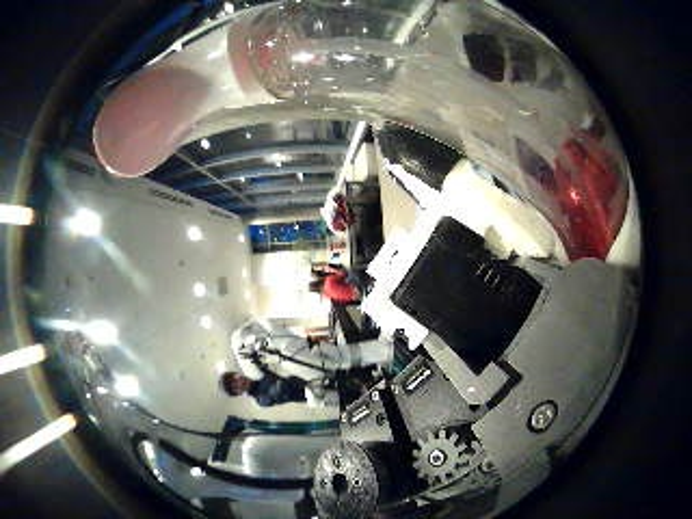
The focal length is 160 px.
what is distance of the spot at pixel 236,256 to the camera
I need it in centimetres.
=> 562.5 centimetres
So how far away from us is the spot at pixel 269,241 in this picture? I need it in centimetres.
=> 684.9 centimetres
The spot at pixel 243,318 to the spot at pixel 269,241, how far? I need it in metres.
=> 3.437 metres
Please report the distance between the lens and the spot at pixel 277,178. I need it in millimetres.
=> 4679 millimetres
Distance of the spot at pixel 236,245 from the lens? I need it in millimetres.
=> 5686 millimetres
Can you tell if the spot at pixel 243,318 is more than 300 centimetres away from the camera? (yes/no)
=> yes
